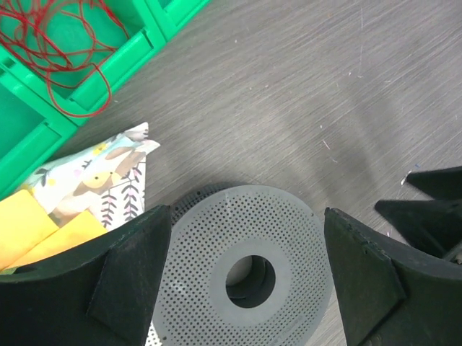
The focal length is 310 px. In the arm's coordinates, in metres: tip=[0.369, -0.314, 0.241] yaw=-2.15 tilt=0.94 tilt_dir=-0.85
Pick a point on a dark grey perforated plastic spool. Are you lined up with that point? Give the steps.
Dark grey perforated plastic spool: pixel (250, 220)
Spot straight below the gripper: (181, 193)
Error right in the image: about 0.059 m
Error up in the image: about -0.023 m
Image right, in the arm's axes = (cos(yaw), sin(yaw)) = (cos(-2.15), sin(-2.15)) = (-0.547, -0.837)
Image up, in the arm's axes = (-sin(yaw), cos(yaw)) = (0.837, -0.547)
Move = error right * image right + error up * image up = 0.059 * (-0.547, -0.837) + (-0.023) * (0.837, -0.547) = (-0.052, -0.037) m
New position = tip + move = (0.369, -0.314) + (-0.052, -0.037) = (0.317, -0.351) m
Distance to move = sqrt((-0.052)^2 + (-0.037)^2) = 0.064 m
Lined up (within 0.02 m)? 0.064 >= 0.02, so no
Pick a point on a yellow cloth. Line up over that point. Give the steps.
Yellow cloth: pixel (82, 228)
Spot straight below the gripper: (181, 193)
Error right in the image: about -0.099 m
Error up in the image: about -0.033 m
Image right, in the arm's axes = (cos(yaw), sin(yaw)) = (cos(-2.15), sin(-2.15)) = (-0.547, -0.837)
Image up, in the arm's axes = (-sin(yaw), cos(yaw)) = (0.837, -0.547)
Move = error right * image right + error up * image up = -0.099 * (-0.547, -0.837) + (-0.033) * (0.837, -0.547) = (0.027, 0.101) m
New position = tip + move = (0.369, -0.314) + (0.027, 0.101) = (0.396, -0.213) m
Distance to move = sqrt(0.027^2 + 0.101^2) = 0.105 m
Lined up before moving (within 0.02 m)? 0.105 >= 0.02, so no
